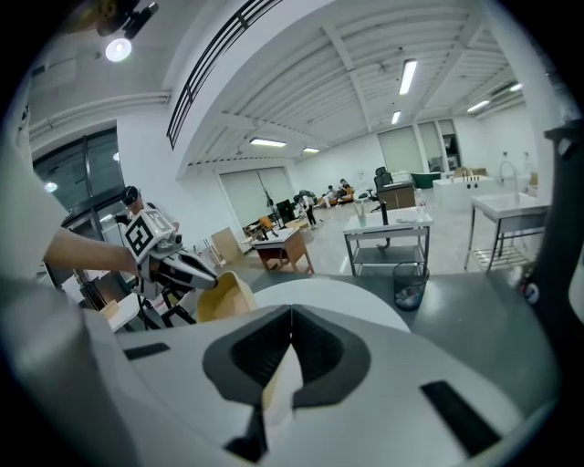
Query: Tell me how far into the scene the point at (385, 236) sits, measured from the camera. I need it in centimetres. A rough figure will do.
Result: Roughly 98 centimetres.
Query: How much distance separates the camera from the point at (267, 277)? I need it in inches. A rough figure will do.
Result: It's 73 inches away.
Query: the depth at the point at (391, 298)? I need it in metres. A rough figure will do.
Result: Estimated at 0.87 metres.
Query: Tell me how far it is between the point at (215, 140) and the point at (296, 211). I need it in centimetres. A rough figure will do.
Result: Just about 411 centimetres.
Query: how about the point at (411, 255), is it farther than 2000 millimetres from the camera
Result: No.
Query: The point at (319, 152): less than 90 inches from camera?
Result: No.
